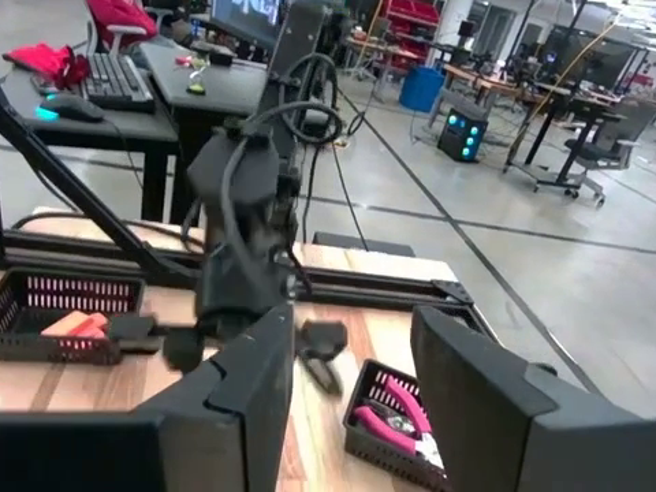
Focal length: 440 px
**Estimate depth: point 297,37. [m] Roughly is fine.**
0.45

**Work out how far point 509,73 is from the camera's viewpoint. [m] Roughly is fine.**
5.12

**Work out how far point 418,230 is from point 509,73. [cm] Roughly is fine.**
297

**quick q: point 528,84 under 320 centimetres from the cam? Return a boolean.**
false

